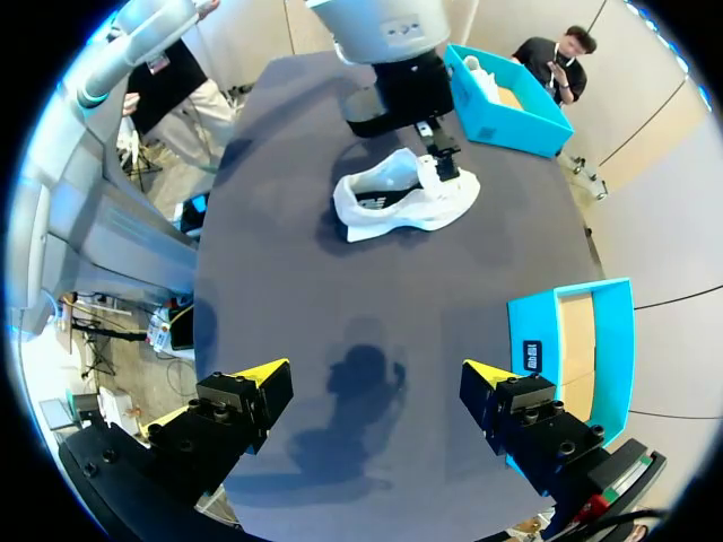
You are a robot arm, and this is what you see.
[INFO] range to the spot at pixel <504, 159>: 0.499 m.
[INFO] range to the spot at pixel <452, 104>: 0.189 m.
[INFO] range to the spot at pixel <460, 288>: 0.423 m.
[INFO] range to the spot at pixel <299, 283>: 0.413 m.
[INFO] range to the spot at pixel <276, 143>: 0.481 m.
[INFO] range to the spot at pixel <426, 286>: 0.421 m.
